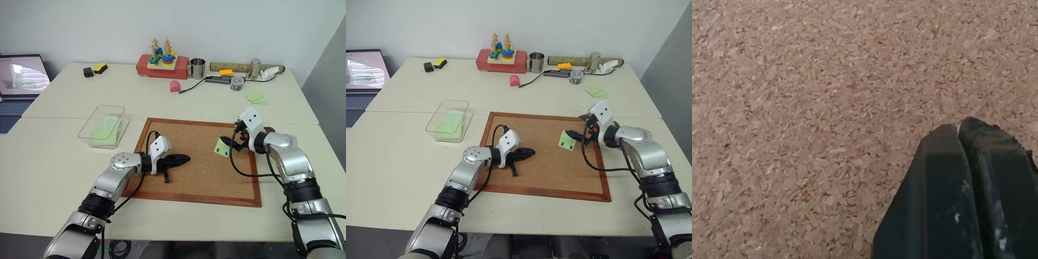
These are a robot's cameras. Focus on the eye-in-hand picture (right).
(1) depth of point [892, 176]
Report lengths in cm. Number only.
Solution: 10.2
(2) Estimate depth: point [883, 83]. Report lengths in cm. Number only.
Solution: 12.0
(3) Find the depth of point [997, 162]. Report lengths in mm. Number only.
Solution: 72
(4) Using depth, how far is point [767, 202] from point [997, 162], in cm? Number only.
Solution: 5.4
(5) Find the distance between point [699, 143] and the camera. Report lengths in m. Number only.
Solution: 0.113
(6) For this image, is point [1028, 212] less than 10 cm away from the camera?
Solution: yes
